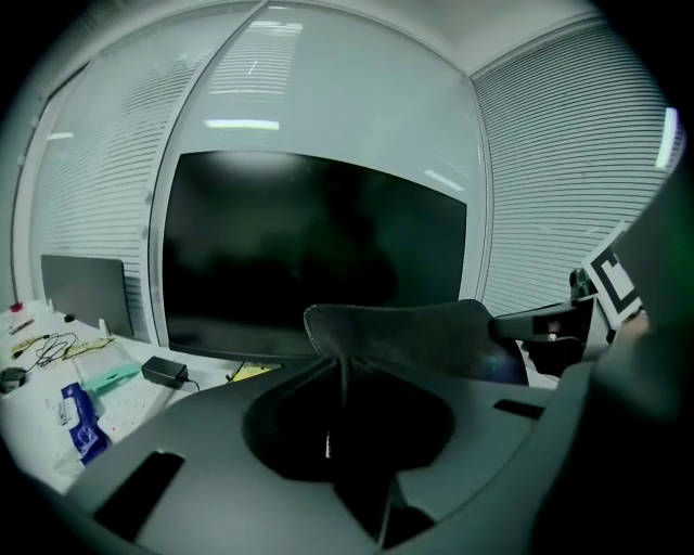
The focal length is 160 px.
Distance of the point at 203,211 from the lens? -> around 0.197 m
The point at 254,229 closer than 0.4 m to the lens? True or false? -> true
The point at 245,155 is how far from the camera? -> around 0.199 m
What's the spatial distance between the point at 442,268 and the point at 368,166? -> around 0.356 m
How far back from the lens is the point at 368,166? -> around 0.422 m
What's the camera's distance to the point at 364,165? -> around 0.419 m
